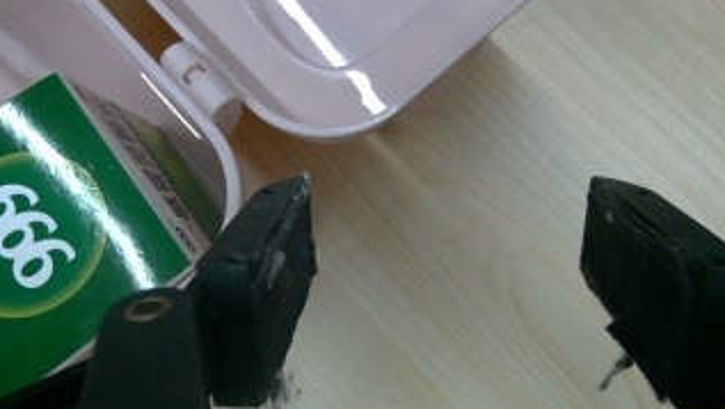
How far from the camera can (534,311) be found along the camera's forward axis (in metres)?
0.233

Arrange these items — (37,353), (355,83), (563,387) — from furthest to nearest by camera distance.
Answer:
(563,387), (37,353), (355,83)

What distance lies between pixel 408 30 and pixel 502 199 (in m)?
0.119

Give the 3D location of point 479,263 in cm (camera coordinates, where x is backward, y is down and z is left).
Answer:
(-23.7, 2.8, -5.6)

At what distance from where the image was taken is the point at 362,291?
239 mm

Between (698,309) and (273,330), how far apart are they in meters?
0.062

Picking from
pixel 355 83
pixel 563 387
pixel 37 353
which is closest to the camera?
pixel 355 83

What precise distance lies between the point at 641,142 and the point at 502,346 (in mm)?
123

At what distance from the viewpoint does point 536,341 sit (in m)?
0.232

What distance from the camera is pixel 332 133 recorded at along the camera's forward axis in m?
0.124

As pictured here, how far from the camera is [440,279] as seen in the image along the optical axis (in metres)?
0.238

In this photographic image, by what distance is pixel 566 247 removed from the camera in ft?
0.771

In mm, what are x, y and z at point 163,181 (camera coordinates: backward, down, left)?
(-196, -9, 75)

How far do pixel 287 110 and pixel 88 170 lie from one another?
8.5cm

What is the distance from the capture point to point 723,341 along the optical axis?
0.067 metres

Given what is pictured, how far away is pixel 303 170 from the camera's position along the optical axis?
248 millimetres

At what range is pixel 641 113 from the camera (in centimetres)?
23.9

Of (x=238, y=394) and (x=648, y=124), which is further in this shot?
(x=648, y=124)

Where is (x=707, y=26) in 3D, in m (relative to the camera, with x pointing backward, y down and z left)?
(-0.242, -0.094, -0.182)

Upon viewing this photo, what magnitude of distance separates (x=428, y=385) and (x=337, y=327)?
50mm

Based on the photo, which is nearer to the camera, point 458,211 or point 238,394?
point 238,394

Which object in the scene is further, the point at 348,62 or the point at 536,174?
the point at 536,174
